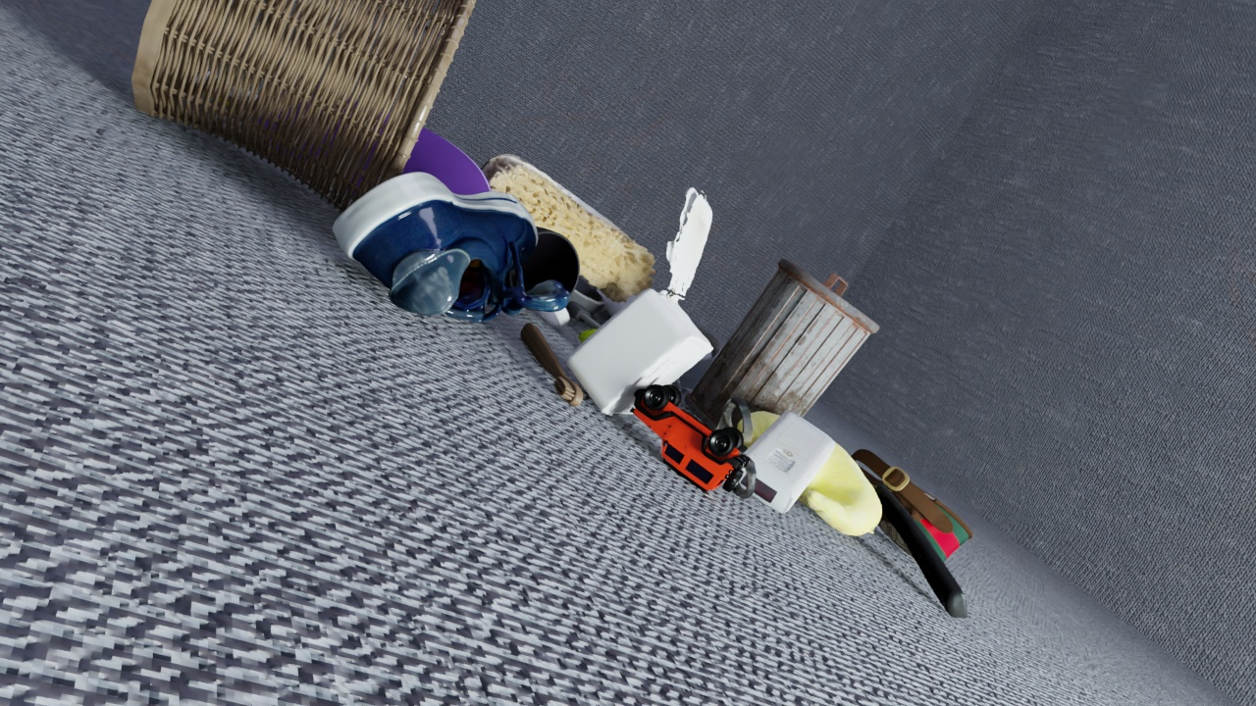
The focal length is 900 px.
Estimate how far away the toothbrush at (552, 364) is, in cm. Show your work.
Edges: (523, 325), (580, 405)
Physical size across the line of sight ≈ 7.9 cm
Apparent size = √((580 − 523)² + (405 − 325)²) = 98 px
Distance = focal length × physical size ÷ apparent size = 900 × 7.9 ÷ 98 = 72.6 cm
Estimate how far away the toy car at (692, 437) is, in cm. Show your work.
Edges: (634, 400), (755, 484)
Physical size across the line of sight ≈ 11.1 cm
Apparent size = √((755 − 634)² + (484 − 400)²) = 147 px
Distance = focal length × physical size ÷ apparent size = 900 × 11.1 ÷ 147 = 68.0 cm
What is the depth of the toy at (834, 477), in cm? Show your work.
Edges: (753, 411), (873, 531)
Physical size across the line of sight ≈ 16.9 cm
Apparent size = √((873 − 753)² + (531 − 411)²) = 170 px
Distance = focal length × physical size ÷ apparent size = 900 × 16.9 ÷ 170 = 89.5 cm
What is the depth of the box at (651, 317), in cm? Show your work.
Edges: (712, 210), (585, 390)
Physical size across the line of sight ≈ 17.8 cm
Apparent size = √((712 − 585)² + (390 − 210)²) = 220 px
Distance = focal length × physical size ÷ apparent size = 900 × 17.8 ÷ 220 = 72.8 cm
